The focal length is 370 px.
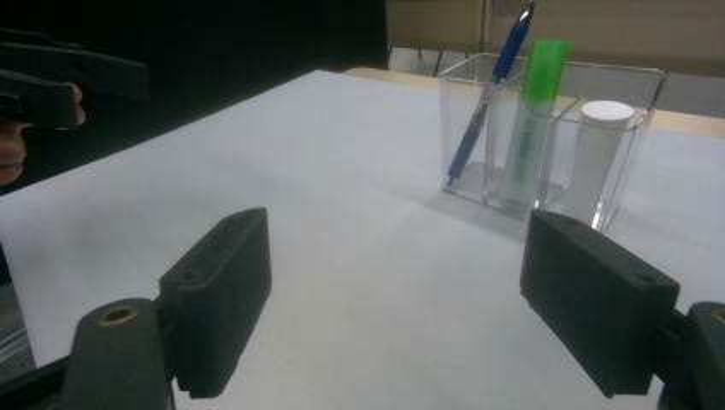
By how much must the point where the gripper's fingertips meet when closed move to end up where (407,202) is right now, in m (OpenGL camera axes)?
(0.031, 0.009, -0.210)

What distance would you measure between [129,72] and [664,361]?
1.069 feet

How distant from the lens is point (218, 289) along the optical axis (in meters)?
0.065

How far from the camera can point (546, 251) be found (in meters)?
0.088

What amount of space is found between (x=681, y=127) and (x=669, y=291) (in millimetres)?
462

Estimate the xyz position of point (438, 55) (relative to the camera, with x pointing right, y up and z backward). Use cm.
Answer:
(54.9, 107.5, -266.2)

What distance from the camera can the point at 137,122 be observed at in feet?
3.131

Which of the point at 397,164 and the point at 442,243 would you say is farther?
the point at 397,164

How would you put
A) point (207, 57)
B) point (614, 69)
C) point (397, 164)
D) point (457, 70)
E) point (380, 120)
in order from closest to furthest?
point (614, 69) → point (457, 70) → point (397, 164) → point (380, 120) → point (207, 57)

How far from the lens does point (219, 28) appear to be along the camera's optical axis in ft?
3.491

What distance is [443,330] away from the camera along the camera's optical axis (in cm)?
21.8

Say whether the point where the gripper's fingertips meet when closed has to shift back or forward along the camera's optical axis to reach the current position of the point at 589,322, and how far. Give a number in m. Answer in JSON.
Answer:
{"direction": "back", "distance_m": 0.037}

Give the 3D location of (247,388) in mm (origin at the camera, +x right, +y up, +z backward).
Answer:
(-63, -101, -203)

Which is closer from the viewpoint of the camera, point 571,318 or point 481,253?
point 571,318

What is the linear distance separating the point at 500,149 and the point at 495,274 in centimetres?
8.8

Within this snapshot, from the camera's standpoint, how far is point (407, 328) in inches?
8.71

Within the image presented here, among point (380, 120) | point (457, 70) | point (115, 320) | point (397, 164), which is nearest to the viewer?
point (115, 320)

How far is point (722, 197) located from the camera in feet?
0.907

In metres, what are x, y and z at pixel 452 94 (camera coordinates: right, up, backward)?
(0.066, 0.080, -0.270)

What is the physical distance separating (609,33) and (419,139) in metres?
1.432

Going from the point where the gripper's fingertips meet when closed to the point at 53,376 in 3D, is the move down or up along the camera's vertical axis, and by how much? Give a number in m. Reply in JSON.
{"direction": "down", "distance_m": 0.019}

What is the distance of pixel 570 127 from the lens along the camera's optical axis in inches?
8.73

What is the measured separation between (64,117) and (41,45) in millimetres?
138

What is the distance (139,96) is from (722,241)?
0.419 m

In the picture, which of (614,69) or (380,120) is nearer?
(614,69)

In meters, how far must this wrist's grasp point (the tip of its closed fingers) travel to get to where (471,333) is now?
0.133

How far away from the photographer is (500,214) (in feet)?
0.964
